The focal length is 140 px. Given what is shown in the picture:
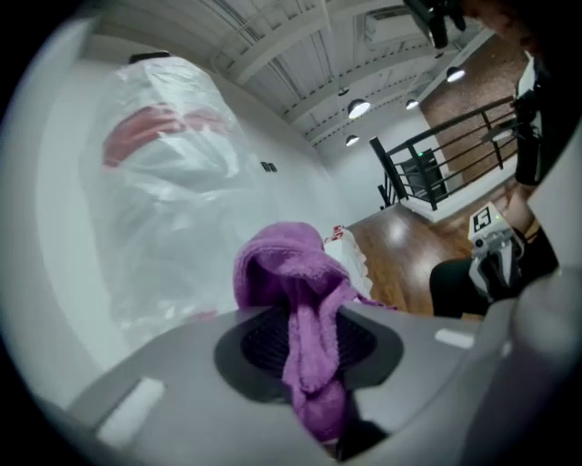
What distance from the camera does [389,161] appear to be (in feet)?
6.042

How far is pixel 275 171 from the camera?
112.1cm

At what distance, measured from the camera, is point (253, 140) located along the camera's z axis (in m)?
1.043

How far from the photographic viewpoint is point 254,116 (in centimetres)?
129.7

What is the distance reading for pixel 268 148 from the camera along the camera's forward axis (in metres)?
1.231

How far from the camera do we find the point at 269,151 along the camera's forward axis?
1.219m

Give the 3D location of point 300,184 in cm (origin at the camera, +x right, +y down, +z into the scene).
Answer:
(3.4, -51.7, 150.1)

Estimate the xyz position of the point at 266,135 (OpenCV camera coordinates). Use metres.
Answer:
(-0.349, -1.080, 1.354)

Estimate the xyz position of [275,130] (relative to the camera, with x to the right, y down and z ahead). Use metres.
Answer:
(-0.311, -1.433, 1.704)

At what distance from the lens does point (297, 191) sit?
52.69 inches

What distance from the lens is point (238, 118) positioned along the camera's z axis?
0.992 m

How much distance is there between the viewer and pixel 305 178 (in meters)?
1.743
